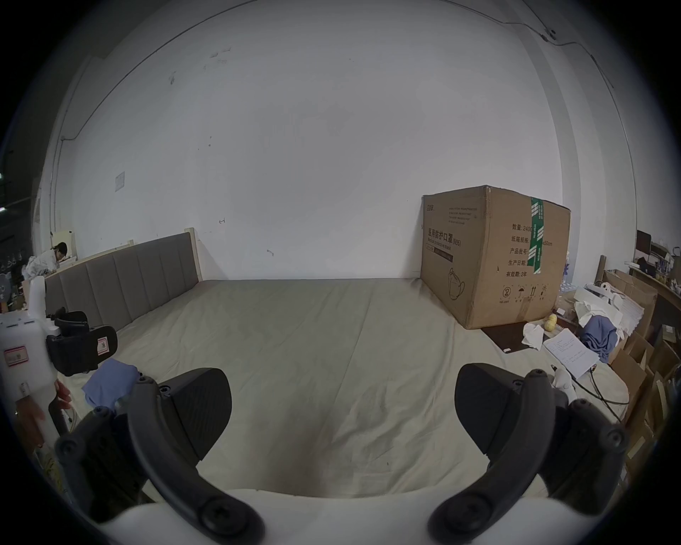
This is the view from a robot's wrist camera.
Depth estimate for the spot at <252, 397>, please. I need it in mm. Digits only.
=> 378
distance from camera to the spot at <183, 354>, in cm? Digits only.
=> 48.4
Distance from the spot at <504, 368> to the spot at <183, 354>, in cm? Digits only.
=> 96.5
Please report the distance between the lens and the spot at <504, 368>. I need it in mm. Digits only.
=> 397
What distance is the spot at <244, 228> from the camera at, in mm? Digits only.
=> 1162
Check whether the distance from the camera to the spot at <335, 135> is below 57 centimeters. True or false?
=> False.
